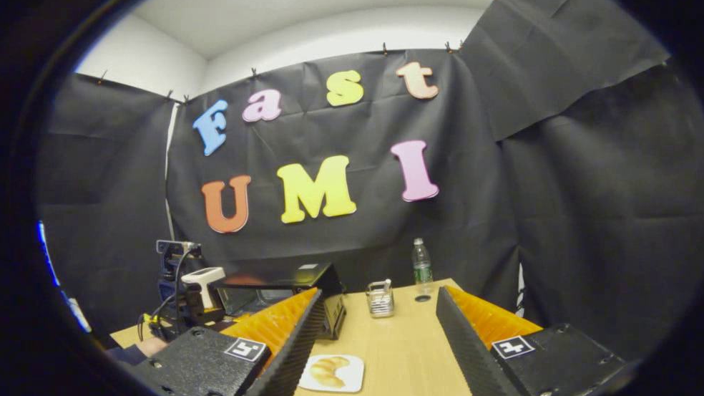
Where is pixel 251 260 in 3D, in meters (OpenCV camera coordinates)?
(-0.501, 0.339, 1.014)

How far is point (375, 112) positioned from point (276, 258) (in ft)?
3.07

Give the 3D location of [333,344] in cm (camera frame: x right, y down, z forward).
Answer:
(-5.9, 40.7, 45.6)

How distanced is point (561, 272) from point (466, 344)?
0.88m

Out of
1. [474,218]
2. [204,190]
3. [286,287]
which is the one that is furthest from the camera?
[204,190]

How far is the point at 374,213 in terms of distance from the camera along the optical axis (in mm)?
986

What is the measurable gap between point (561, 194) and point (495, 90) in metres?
0.62

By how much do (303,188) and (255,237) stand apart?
0.36 metres

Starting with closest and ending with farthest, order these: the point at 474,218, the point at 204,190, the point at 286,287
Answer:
the point at 286,287, the point at 474,218, the point at 204,190

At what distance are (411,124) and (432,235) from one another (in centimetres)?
59.6

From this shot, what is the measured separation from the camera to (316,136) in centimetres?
111.3

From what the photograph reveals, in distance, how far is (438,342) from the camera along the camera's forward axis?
0.38 meters

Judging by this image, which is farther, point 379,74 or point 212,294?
point 379,74

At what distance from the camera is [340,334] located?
51.0cm

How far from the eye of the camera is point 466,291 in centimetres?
85.8

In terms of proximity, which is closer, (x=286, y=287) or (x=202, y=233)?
(x=286, y=287)

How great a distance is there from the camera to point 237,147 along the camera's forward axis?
1.13m

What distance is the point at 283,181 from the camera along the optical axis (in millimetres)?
1088

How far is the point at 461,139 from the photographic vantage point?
0.96 metres

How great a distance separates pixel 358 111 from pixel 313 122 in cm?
24.5

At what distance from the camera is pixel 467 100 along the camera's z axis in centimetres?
95.9

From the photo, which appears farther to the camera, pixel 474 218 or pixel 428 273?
pixel 474 218

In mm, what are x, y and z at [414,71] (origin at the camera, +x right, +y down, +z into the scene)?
(321, -797, 1050)
